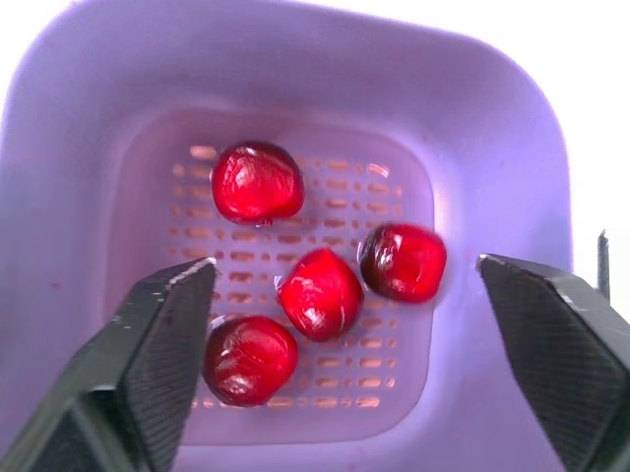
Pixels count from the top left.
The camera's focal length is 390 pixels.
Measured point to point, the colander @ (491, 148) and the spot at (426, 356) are eighty-five millimetres apart.
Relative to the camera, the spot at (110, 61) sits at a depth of one hundred four millimetres.
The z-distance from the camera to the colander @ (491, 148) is one hundred thirty-four millimetres.
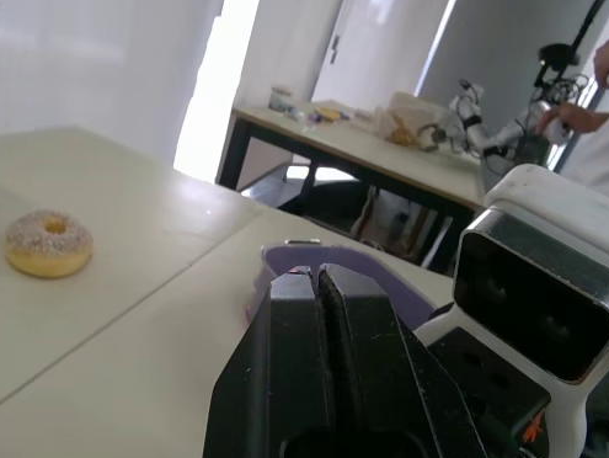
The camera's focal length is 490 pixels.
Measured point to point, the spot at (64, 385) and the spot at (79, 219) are two hundred fifty-eight millimetres apart.
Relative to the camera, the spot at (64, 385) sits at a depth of three hundred nineteen millimetres.
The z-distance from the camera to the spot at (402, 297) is four hundred ninety-two millimetres.
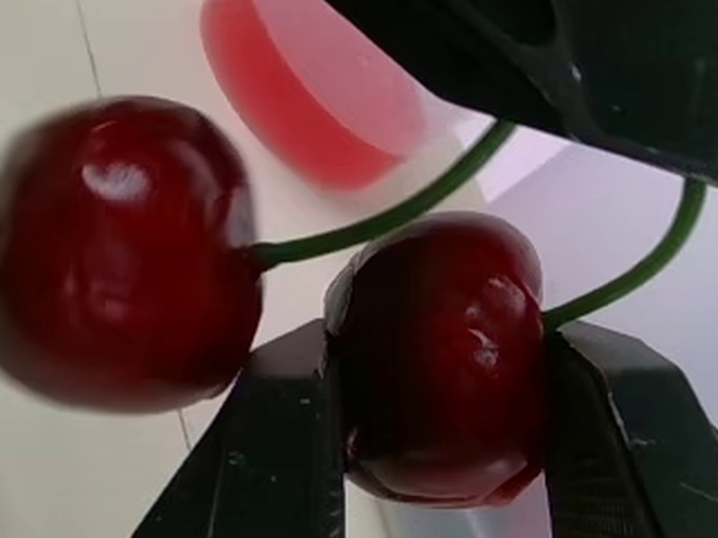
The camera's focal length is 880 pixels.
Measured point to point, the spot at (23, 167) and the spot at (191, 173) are sixteen millimetres apart.
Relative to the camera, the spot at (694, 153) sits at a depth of sixty-seven millimetres.
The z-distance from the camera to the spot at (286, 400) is seventy-six millimetres.
